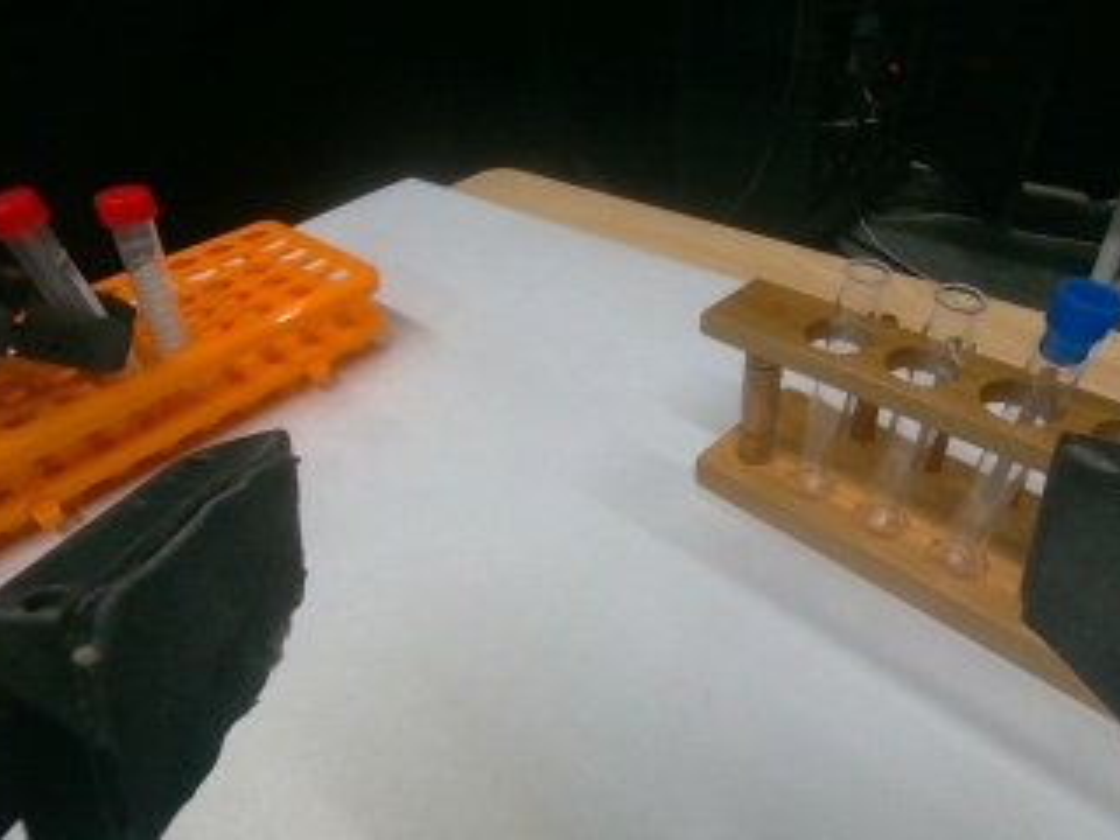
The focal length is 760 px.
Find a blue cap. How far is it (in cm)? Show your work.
Location: (1086, 306)
Opposite edges: (1060, 362), (1099, 284)
Apparent size = sqrt((1099 - 1060)^2 + (362 - 284)^2) = 87 px
Physical size ≈ 2.2 cm
Depth = focal length * physical size / apparent size = 760 * 2.2 / 87 = 19.2 cm
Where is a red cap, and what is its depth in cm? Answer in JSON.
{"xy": [124, 201], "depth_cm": 30.6}
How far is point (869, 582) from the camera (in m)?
0.280
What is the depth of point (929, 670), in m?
0.249
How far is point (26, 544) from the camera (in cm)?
32.8
